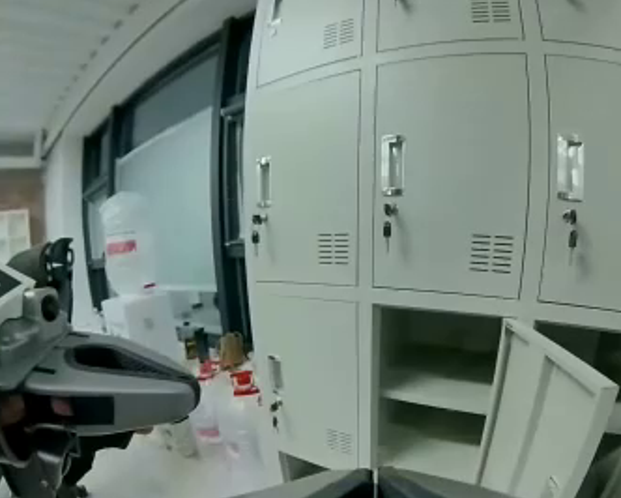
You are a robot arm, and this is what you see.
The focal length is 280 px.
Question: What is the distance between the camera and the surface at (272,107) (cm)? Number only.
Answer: 66.8

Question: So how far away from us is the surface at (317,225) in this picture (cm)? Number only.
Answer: 59.9

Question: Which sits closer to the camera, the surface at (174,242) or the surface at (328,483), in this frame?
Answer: surface at (328,483)

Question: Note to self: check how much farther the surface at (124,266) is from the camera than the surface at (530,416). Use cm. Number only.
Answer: 120.6

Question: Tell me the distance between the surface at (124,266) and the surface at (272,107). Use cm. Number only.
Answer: 126.4

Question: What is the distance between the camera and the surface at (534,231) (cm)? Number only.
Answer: 37.4

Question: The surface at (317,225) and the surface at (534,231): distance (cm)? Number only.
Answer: 40.5

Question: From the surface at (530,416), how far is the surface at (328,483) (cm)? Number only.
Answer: 36.4

